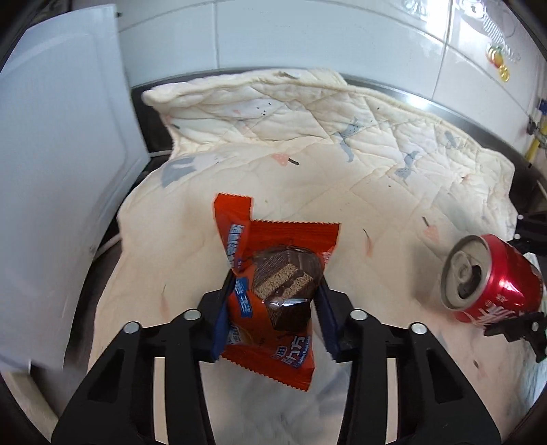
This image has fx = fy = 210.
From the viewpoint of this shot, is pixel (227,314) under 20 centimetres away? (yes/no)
yes
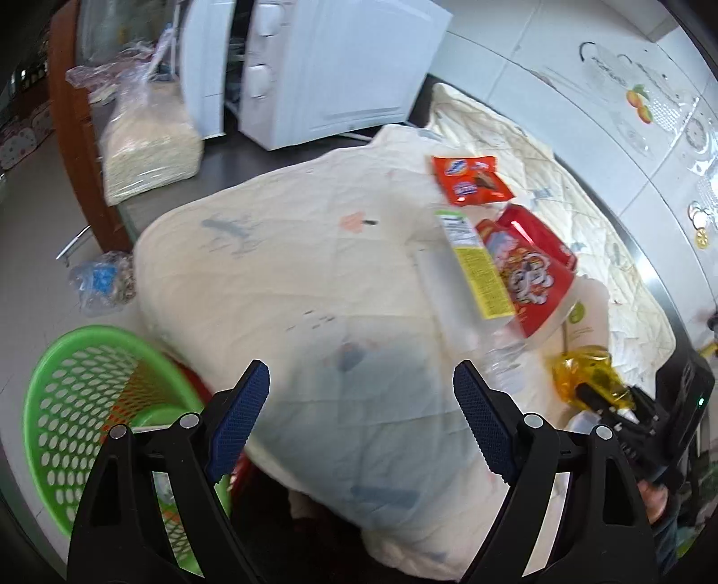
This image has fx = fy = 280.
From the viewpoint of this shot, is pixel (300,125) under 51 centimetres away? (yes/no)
yes
